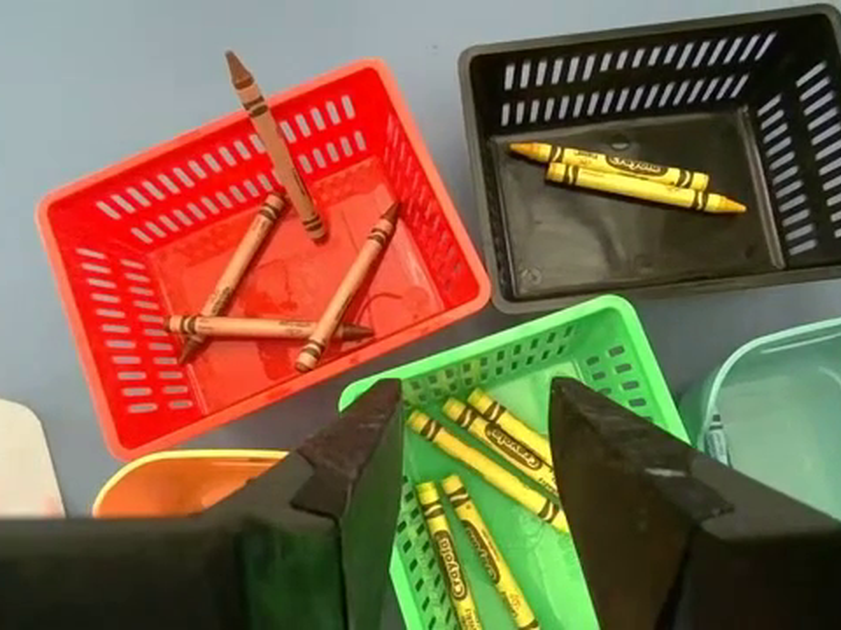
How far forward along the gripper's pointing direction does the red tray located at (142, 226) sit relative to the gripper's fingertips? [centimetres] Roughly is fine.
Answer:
Something like 16 cm.
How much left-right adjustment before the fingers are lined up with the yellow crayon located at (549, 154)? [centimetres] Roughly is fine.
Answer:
My estimate is 5 cm right.
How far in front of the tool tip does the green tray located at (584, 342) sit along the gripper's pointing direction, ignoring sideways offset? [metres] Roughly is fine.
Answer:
Close to 0.12 m.
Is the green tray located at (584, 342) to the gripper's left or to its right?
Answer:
That's right.
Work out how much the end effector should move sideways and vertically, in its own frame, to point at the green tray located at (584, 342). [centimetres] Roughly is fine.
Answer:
Go 6 cm right and 4 cm down.
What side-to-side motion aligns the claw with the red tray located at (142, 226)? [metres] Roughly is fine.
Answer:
0.14 m left, roughly.
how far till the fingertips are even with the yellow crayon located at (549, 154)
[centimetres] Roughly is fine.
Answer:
About 18 cm.
